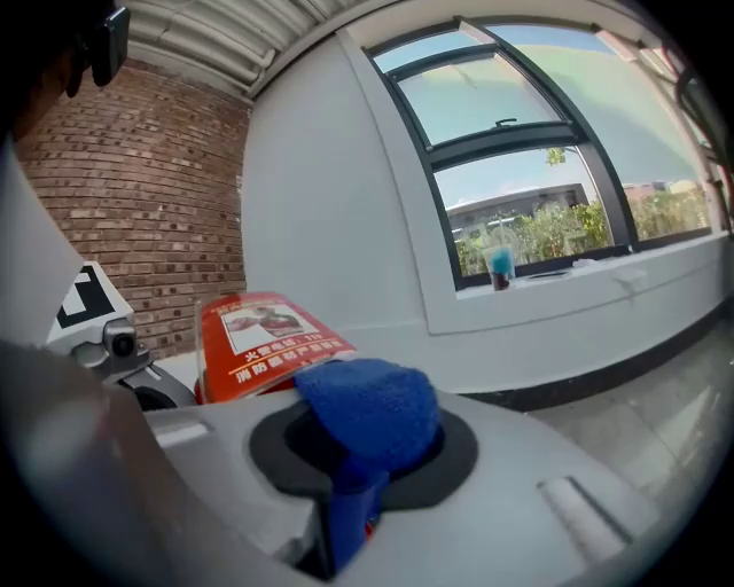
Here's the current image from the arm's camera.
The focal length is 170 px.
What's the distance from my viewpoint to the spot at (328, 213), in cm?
64.7 cm
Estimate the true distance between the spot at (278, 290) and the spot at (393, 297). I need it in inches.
24.0 in
